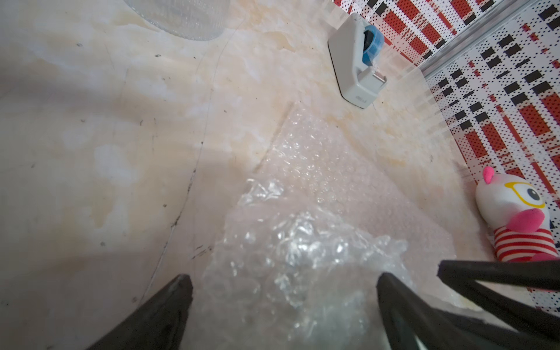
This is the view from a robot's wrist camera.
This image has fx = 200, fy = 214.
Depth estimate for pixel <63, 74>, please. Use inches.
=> 4.3 in, roughly.
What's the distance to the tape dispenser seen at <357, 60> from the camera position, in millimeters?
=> It's roughly 259 mm from the lens.
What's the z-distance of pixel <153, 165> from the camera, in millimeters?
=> It's about 115 mm away.
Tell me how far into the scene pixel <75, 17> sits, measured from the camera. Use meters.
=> It's about 0.122 m away.
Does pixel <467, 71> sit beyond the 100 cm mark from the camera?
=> No.
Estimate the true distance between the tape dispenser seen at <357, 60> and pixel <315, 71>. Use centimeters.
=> Best guess: 5.9 cm.
